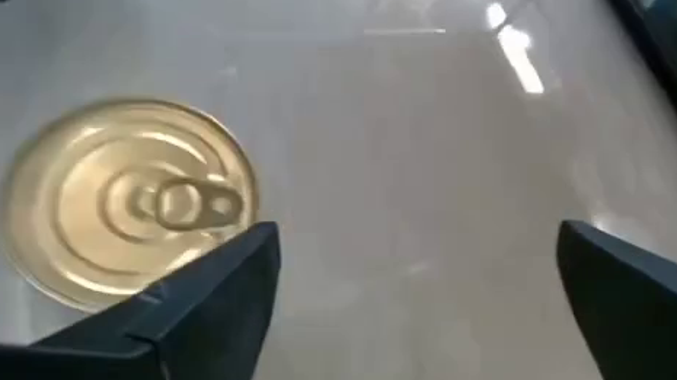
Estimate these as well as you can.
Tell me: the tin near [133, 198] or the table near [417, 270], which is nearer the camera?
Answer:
The tin
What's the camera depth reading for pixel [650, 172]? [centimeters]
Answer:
36.0 centimetres
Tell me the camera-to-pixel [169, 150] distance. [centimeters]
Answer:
19.4 centimetres
